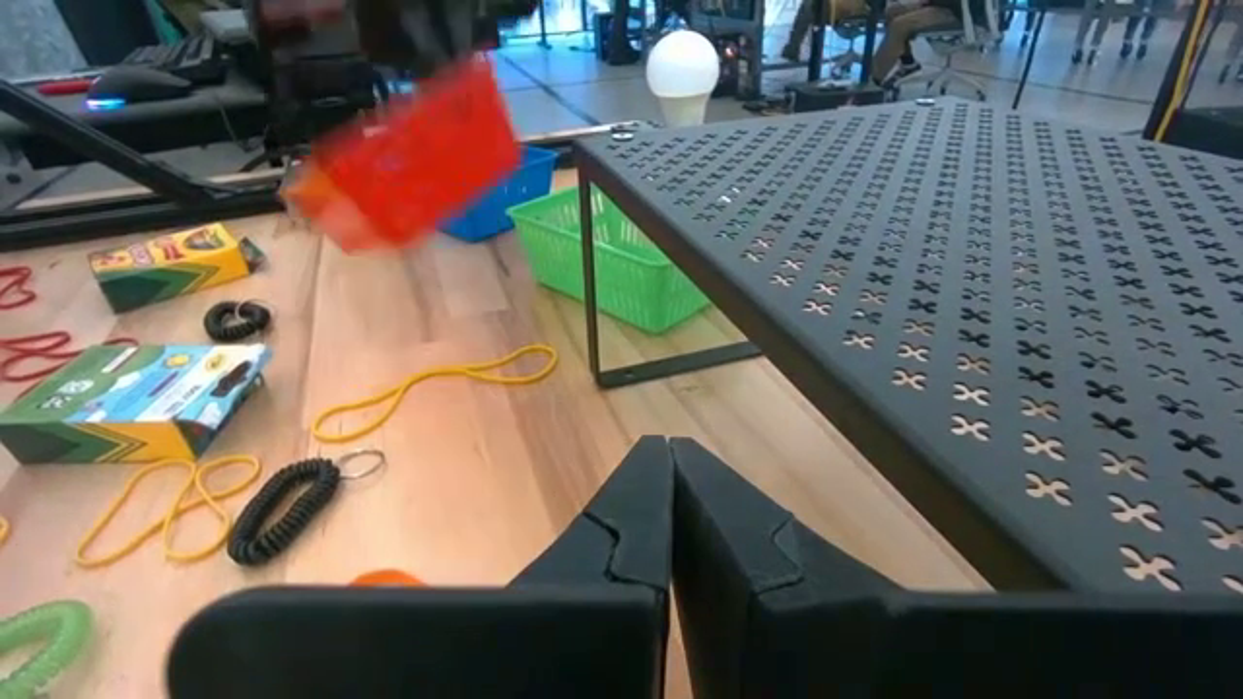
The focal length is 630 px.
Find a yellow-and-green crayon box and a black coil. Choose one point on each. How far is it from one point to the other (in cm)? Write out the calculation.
Yellow-and-green crayon box: at (158, 270), depth ≈ 47.6 cm
Black coil: at (257, 544), depth ≈ 26.4 cm
Difference across the image ≈ 24.4 cm
Depth difference = 47.6 - 26.4 = 21.2 cm
Distance = sqrt(difference across the image^2 + depth difference^2) = sqrt(24.4^2 + 21.2^2) = 32.3 cm
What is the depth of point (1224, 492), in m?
0.095
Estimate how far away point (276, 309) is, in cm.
46.1
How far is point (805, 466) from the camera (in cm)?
29.9
